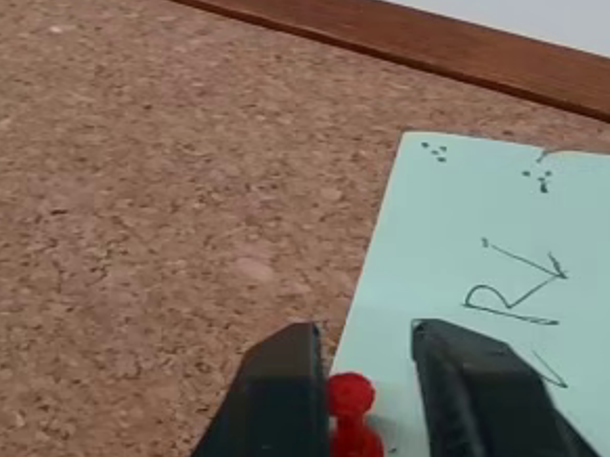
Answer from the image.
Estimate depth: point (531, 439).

73 millimetres

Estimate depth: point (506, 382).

81 millimetres

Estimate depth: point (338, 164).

145 millimetres

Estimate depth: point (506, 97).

158 millimetres

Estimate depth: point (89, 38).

174 millimetres

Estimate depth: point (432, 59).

165 millimetres

